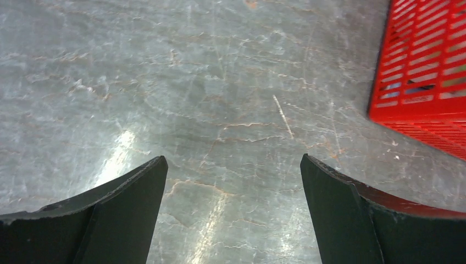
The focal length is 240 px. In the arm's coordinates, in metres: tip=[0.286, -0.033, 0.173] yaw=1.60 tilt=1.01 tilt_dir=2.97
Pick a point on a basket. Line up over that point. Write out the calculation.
Basket: at (418, 100)
Going straight down, the gripper lands at: (195, 159)
Gap right in the image ≈ 0.272 m
Gap up in the image ≈ 0.077 m
Image right, in the arm's axes = (cos(yaw), sin(yaw)) = (cos(1.60), sin(1.60)) = (-0.029, 1.000)
Image up, in the arm's axes = (-sin(yaw), cos(yaw)) = (-1.000, -0.029)
Move = gap right · image right + gap up · image up = 0.272 · (-0.029, 1.000) + 0.077 · (-1.000, -0.029) = (-0.085, 0.270) m
New position = tip + move = (0.286, -0.033) + (-0.085, 0.270) = (0.201, 0.237) m
Distance to move = √((-0.085)² + 0.270²) = 0.283 m
Lined up before moving (within 0.02 m)? 0.283 ≥ 0.02, so no
